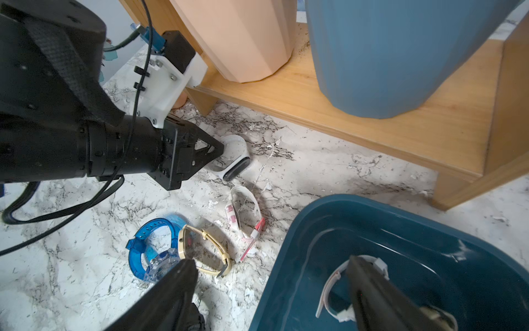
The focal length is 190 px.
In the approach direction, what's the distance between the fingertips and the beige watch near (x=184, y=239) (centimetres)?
9.1 centimetres
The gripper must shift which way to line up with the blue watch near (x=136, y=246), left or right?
Left
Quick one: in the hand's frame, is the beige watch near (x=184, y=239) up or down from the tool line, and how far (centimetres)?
8.0 centimetres down
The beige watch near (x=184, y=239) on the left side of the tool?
Yes
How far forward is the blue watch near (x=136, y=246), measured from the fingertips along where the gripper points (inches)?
4.1 inches
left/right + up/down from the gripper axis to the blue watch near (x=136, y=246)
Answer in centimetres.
16.8 centimetres left, 10.7 centimetres down
